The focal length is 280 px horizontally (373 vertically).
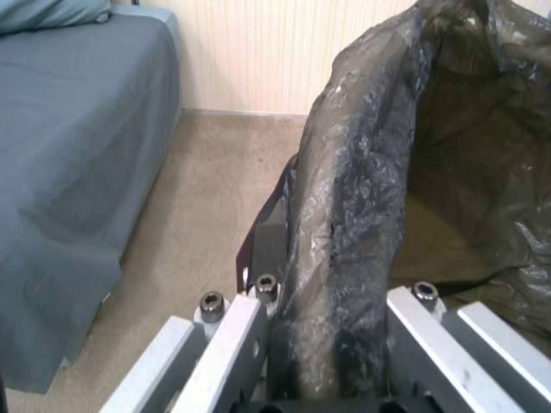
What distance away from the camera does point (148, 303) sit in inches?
24.78

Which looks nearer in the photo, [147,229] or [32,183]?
[32,183]

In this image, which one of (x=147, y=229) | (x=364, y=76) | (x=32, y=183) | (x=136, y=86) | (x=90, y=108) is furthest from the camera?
(x=147, y=229)

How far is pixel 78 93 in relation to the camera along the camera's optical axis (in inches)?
20.55

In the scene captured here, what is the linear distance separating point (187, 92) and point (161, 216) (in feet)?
1.501

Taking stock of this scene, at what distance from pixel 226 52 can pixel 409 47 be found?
38.41 inches

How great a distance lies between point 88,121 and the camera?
1.582 feet

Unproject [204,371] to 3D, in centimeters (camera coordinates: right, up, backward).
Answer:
(-1.7, -3.0, -6.9)

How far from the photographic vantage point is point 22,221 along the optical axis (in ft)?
1.175

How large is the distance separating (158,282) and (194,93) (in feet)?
2.049

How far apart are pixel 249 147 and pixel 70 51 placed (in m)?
0.538

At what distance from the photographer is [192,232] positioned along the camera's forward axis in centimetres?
75.7

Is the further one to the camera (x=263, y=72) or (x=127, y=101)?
(x=263, y=72)

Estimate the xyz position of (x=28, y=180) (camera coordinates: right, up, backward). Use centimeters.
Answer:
(-33.8, 2.9, -38.2)

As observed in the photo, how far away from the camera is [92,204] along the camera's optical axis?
47.5 centimetres

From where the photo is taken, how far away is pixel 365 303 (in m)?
0.088

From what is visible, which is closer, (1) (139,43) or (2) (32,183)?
(2) (32,183)

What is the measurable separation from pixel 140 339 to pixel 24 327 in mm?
238

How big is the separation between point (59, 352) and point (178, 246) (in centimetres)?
32.8

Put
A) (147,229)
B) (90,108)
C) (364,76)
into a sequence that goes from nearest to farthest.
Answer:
(364,76) < (90,108) < (147,229)

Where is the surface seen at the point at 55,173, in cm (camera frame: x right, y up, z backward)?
(-32.4, 3.9, -41.2)

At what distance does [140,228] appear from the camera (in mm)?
752

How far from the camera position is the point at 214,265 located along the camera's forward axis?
69.8 cm
